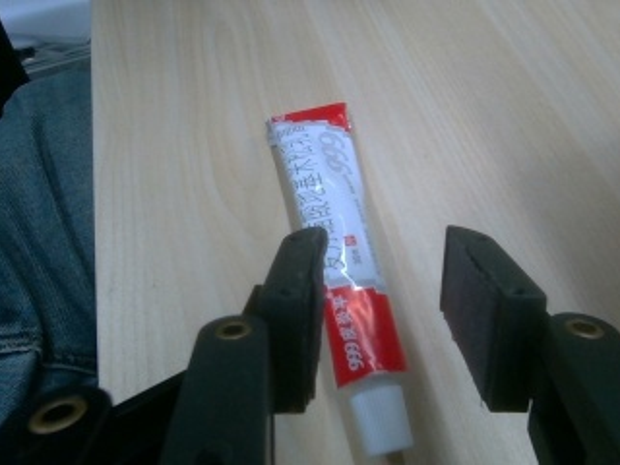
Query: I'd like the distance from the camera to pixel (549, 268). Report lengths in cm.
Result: 13.5
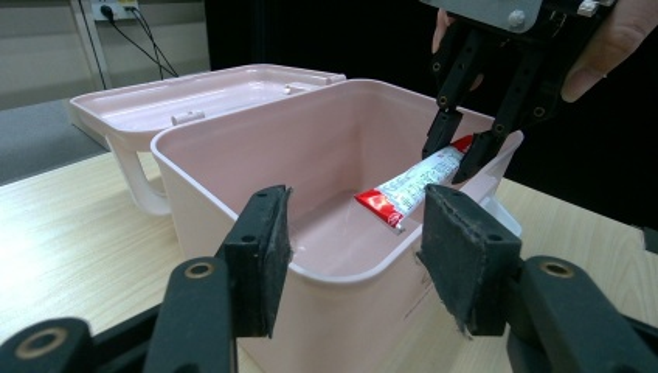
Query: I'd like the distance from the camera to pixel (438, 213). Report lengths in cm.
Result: 8.9
